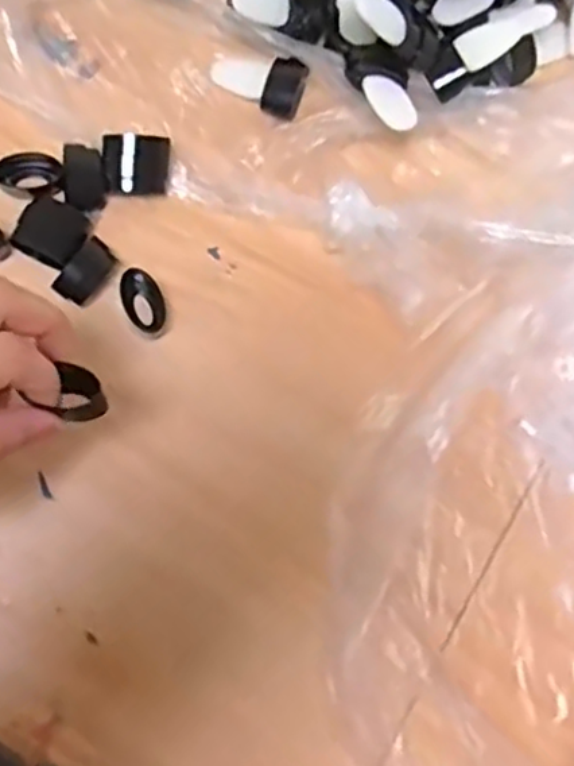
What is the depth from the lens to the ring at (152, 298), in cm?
41.3
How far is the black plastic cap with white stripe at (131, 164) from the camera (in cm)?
42.1
